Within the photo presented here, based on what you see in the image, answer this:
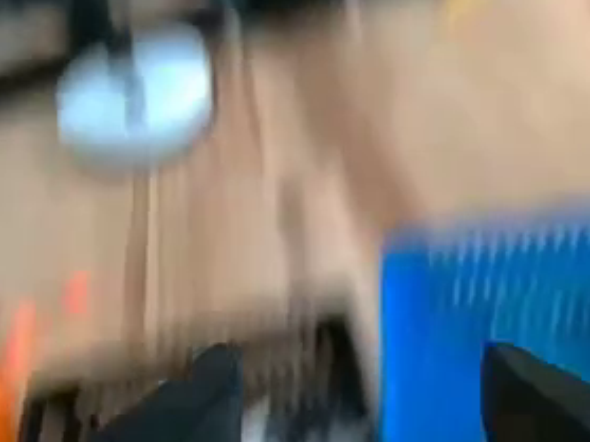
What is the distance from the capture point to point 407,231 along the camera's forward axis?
393 millimetres

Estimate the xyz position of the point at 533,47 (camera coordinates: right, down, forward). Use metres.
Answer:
(0.169, -0.122, 0.485)

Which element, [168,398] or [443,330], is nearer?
[168,398]

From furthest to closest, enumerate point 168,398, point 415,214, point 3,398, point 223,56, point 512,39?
point 223,56, point 512,39, point 415,214, point 3,398, point 168,398

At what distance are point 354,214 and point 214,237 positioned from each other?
89 mm

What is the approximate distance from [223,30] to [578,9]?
0.292m

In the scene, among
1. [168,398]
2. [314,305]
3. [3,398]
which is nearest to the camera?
[168,398]

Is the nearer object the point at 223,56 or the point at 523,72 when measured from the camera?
the point at 523,72

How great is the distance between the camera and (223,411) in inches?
3.32

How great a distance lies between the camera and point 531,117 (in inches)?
17.06

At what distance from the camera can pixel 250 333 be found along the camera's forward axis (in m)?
0.370

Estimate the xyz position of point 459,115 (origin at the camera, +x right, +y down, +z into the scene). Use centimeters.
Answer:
(10.9, -7.0, 45.5)

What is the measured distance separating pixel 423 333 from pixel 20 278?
0.280m

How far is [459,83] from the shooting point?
0.479 m

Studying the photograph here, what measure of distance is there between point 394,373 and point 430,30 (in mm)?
352

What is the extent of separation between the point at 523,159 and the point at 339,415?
19.9 cm

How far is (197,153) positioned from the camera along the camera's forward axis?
1.654 feet

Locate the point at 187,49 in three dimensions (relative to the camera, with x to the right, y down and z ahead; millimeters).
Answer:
(-87, -138, 562)

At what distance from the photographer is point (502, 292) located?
1.034 ft

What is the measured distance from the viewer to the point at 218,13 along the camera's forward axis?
0.617 metres

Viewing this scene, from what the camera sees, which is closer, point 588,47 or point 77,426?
point 77,426

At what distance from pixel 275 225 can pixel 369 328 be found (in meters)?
0.107

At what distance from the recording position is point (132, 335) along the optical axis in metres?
0.394
